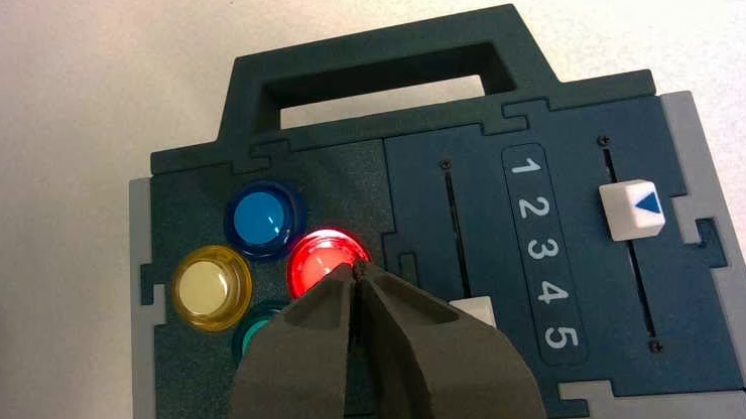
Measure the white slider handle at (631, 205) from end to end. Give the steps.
Physical size ≈ 1.9 cm
Endpoints: (625, 181), (640, 237)
Size in pixels = √((640 - 625)² + (237 - 181)²) = 58 px
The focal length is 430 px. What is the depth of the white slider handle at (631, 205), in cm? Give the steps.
Depth = focal length × physical size / size in pixels = 430 × 1.9 / 58 = 14.1 cm
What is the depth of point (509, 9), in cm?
16.7
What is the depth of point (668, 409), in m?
0.133
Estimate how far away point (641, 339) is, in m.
0.138
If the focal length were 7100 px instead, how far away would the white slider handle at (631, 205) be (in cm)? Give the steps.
Depth = focal length × physical size / size in pixels = 7100 × 1.9 / 58 = 232.6 cm
